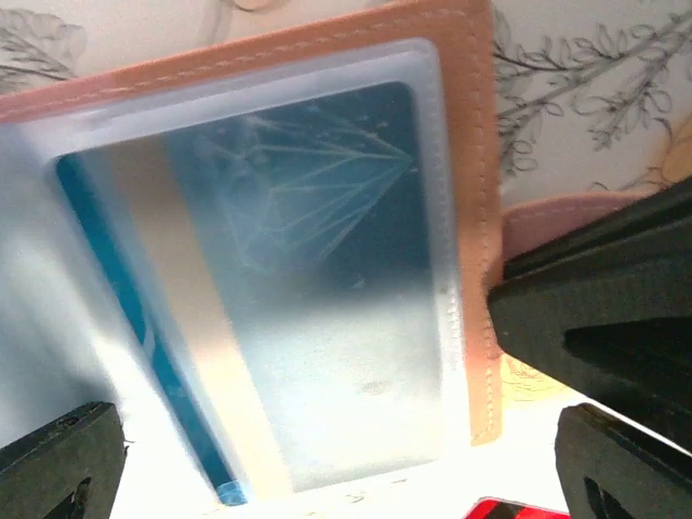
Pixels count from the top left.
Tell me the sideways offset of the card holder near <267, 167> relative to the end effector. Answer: 13 mm to the left
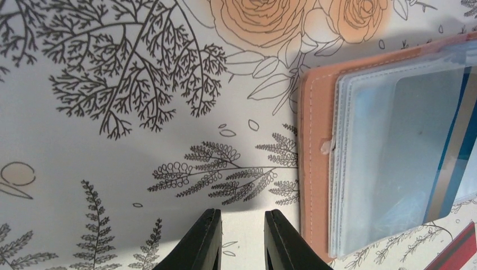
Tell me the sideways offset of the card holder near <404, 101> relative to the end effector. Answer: 67 mm to the right
